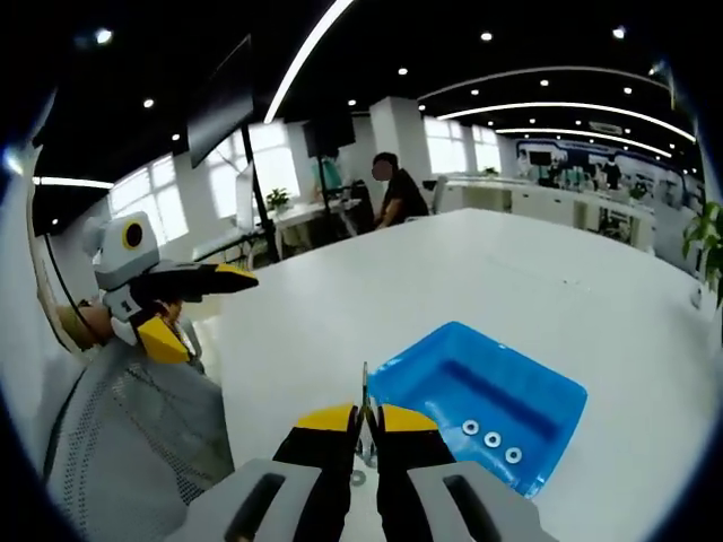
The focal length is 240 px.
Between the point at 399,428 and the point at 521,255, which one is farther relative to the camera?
the point at 521,255

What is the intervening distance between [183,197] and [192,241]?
81.3cm

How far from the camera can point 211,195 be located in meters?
3.244

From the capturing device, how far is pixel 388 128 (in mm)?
3355

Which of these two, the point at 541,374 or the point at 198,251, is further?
the point at 198,251

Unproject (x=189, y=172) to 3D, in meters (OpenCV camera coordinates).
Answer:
(-3.004, -1.998, 2.897)

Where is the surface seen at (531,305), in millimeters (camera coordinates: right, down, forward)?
(273, 27, 322)

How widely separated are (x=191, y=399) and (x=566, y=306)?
57.2 centimetres

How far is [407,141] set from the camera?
3428 mm

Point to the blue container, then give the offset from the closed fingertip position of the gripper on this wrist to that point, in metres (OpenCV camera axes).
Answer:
(502, 390), offset (0.134, 0.040, 0.070)

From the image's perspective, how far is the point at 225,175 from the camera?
325.0 cm

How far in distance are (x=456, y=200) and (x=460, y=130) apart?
353.6 centimetres

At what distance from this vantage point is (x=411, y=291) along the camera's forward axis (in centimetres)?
42.8

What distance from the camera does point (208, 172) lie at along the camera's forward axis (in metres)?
3.078

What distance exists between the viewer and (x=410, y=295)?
0.419 meters

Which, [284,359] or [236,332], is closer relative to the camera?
[284,359]

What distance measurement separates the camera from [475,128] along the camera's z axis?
4818mm

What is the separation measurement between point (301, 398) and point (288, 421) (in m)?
0.035
